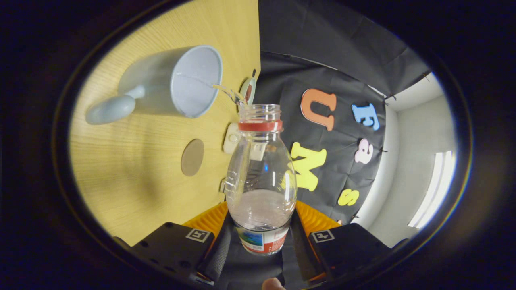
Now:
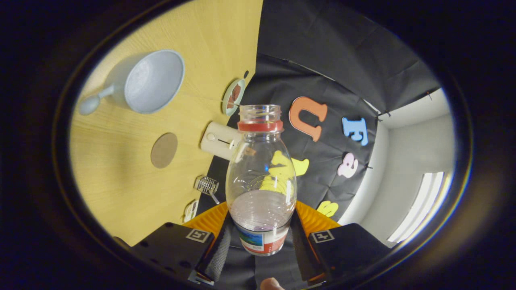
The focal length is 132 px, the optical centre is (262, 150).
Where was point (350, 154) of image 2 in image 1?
[365, 140]
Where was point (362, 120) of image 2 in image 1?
[370, 105]
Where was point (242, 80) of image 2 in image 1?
[253, 79]
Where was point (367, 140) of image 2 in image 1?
[378, 124]
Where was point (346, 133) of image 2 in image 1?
[358, 120]
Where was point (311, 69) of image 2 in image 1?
[314, 61]
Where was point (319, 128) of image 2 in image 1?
[331, 117]
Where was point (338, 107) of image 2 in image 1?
[345, 95]
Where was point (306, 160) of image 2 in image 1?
[323, 150]
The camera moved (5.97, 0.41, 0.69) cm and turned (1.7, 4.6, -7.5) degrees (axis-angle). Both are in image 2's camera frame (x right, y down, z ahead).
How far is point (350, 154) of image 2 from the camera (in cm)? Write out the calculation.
In image 1: (365, 140)
Lens distortion: too large to triangulate
Depth by eye ≈ 103.4 cm
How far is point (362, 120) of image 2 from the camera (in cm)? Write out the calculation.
In image 1: (370, 105)
Lens distortion: too large to triangulate
Depth by eye ≈ 104.6 cm
